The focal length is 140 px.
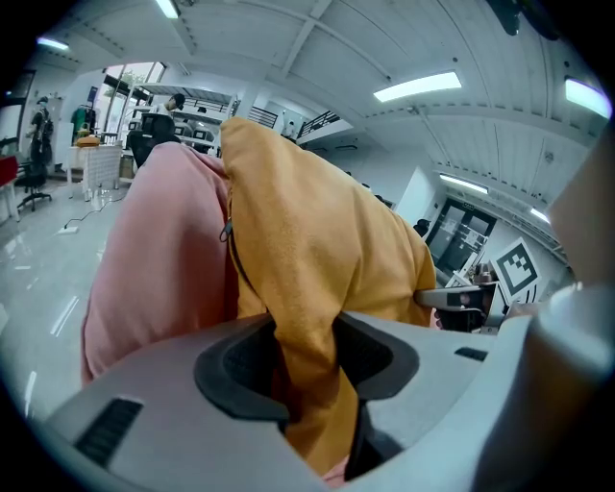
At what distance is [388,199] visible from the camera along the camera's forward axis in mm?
3161

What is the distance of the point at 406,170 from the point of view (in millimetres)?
2769

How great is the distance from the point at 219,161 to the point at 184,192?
0.082 meters

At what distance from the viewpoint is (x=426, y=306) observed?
0.637 feet

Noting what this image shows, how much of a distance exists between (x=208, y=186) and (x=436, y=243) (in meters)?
5.888

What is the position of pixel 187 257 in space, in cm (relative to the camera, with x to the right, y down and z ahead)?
(-11.3, 1.4, 11.7)

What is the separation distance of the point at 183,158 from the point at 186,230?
101 mm

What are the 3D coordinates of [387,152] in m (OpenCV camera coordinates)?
(2.170, -2.385, 3.147)

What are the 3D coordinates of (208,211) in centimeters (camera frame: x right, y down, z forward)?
(-11.0, -3.5, 14.4)

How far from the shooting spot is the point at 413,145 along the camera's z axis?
2515mm

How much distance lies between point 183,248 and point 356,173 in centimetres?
472.5

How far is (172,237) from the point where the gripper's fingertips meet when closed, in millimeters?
142

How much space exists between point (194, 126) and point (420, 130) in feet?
13.058

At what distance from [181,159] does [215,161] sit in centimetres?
4.9

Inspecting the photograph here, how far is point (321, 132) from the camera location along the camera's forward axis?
415.1 centimetres

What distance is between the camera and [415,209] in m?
3.217

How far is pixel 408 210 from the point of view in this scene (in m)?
3.159

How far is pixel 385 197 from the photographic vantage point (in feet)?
10.590

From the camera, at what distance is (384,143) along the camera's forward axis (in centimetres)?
298.2
